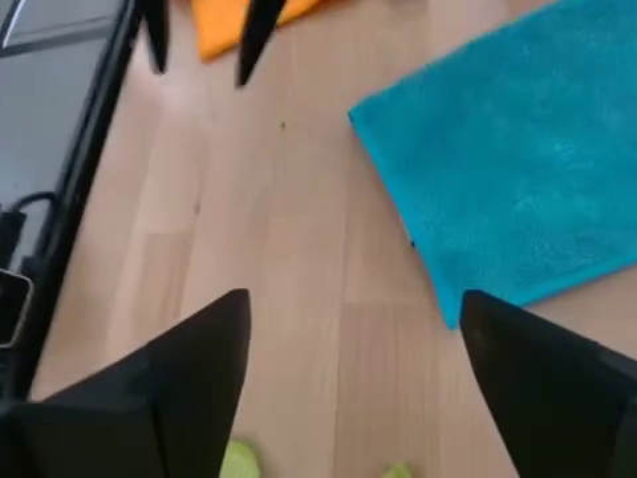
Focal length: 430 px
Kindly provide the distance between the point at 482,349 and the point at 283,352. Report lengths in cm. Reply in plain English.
The straight-line distance between the point at 482,349 and the point at 283,352 is 14.3 cm.
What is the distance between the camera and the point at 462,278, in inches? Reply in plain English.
Measured from the camera, the point at 462,278 is 8.1 in away.
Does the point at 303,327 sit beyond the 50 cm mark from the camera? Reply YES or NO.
NO
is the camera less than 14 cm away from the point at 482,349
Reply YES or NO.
YES
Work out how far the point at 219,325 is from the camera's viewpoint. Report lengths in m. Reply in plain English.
The camera is separated from the point at 219,325 by 0.087 m.
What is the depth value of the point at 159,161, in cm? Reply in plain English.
Measured from the camera, the point at 159,161 is 29.7 cm away.
